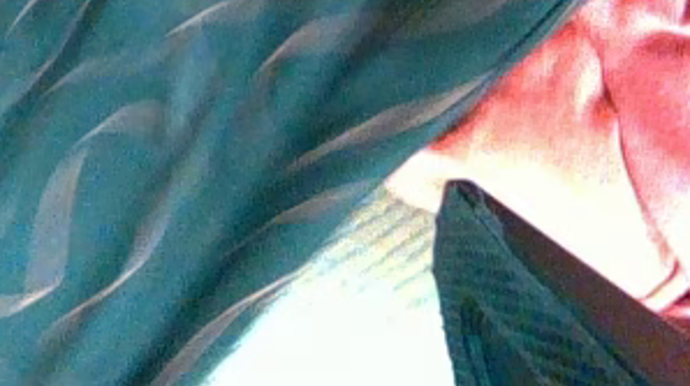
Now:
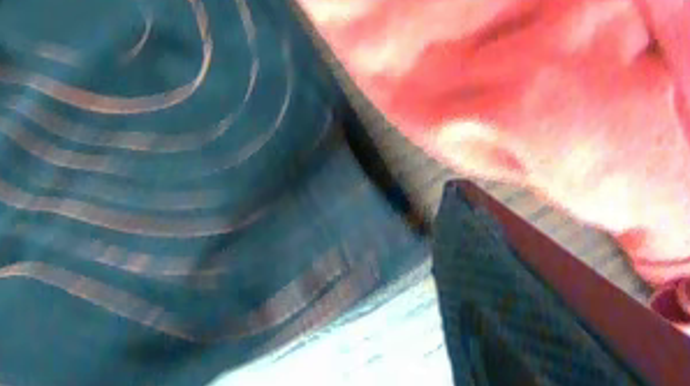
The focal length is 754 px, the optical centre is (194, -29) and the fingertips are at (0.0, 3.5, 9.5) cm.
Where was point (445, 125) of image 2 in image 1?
[405, 161]
